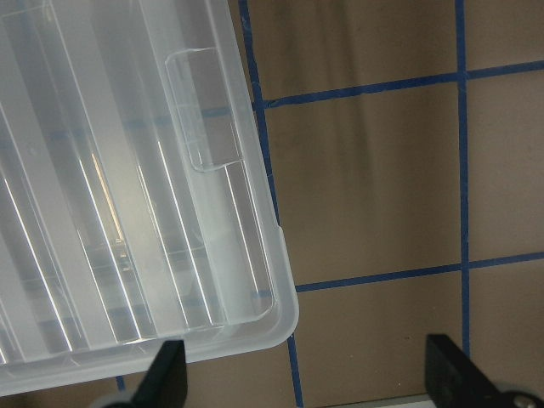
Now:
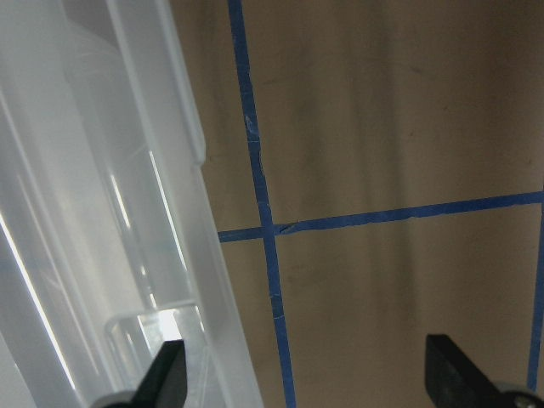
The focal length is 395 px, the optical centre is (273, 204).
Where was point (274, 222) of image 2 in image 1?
[264, 98]
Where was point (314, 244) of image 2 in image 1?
[293, 115]
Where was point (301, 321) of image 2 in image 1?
[285, 179]
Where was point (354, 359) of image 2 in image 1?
[326, 211]
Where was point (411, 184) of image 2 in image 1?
[361, 68]
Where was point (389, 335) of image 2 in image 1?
[351, 190]
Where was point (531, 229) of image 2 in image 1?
[451, 102]
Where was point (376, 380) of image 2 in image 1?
[343, 229]
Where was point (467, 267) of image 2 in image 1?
[406, 133]
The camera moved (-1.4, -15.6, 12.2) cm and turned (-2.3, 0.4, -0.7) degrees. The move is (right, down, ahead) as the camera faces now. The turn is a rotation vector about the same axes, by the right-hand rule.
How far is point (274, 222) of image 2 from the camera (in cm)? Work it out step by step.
Match in image 1: (264, 98)
Lens distortion: small
With the camera's turn undone = (264, 98) rotated by (2.3, -0.4, 0.7) degrees = (263, 81)
Parallax in y = 81 − 222 = -141 px
Pixels from centre = 81 − 204 = -123 px
Depth = (focal length × move down − pixels from centre × move ahead) ÷ parallax = (395 × (-15.6) − (-123) × 12.2) ÷ (-141) = (-6162 − (-1500.6)) ÷ (-141) = -4661.4 ÷ (-141) = 33.1 cm
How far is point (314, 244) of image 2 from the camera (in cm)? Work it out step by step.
Match in image 1: (293, 115)
Lens distortion: small
With the camera's turn undone = (293, 115) rotated by (2.3, -0.4, 0.7) degrees = (292, 98)
Parallax in y = 98 − 244 = -146 px
Pixels from centre = 98 − 204 = -106 px
Depth = (focal length × move down − pixels from centre × move ahead) ÷ parallax = (395 × (-15.6) − (-106) × 12.2) ÷ (-146) = (-6162 − (-1293.2)) ÷ (-146) = -4868.8 ÷ (-146) = 33.3 cm
